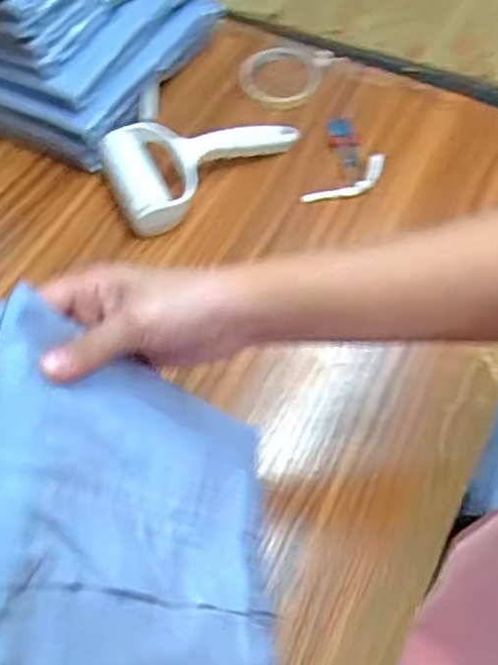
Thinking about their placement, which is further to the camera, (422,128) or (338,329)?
(422,128)

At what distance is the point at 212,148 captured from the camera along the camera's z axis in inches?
25.84

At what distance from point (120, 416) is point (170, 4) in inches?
20.94

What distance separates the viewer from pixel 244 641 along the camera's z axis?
0.397m

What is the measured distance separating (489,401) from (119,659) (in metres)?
0.373

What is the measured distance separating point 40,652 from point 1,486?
66mm

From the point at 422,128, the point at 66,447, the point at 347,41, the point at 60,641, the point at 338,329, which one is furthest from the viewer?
the point at 347,41

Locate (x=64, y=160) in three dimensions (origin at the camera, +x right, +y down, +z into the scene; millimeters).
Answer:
(-188, -176, 670)

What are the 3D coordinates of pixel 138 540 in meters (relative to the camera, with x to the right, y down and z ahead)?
(-0.057, 0.104, 0.345)

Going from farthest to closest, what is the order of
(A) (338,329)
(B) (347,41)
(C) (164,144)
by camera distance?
1. (B) (347,41)
2. (C) (164,144)
3. (A) (338,329)

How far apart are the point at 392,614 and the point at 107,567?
0.903ft

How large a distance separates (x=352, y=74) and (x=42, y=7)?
0.354m

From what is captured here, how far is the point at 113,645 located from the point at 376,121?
1.936ft

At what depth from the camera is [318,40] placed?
79.3cm

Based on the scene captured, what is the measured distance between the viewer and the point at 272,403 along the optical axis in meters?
0.581

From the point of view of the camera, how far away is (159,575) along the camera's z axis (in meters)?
0.351

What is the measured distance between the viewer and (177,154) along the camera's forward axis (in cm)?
65.2

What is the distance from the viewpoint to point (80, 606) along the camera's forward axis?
11.63 inches

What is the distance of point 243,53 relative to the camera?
31.26 inches

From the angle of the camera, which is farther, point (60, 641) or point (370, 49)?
point (370, 49)

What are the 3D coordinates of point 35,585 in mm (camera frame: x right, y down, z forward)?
(-88, 103, 276)

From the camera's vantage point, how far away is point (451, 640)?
1.210 feet

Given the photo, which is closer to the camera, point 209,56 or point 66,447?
point 66,447
